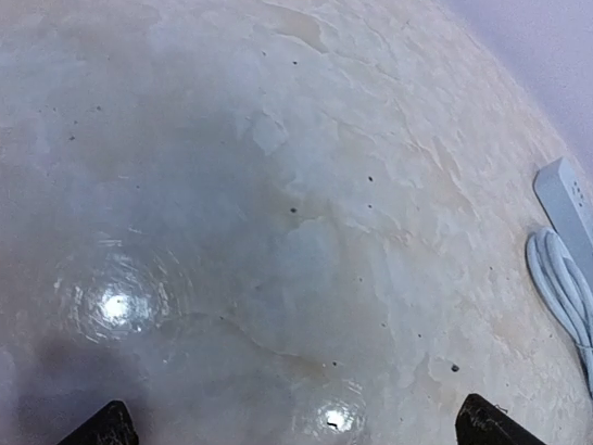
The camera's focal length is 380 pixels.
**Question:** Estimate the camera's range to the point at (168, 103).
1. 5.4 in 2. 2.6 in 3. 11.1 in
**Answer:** 1. 5.4 in

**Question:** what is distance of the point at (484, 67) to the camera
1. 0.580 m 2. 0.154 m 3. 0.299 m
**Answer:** 3. 0.299 m

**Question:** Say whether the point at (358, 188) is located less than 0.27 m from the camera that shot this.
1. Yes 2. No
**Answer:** 1. Yes

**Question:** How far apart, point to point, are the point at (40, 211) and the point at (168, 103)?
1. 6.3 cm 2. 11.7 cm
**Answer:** 1. 6.3 cm

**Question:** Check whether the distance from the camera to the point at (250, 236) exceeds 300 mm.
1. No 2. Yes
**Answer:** 1. No

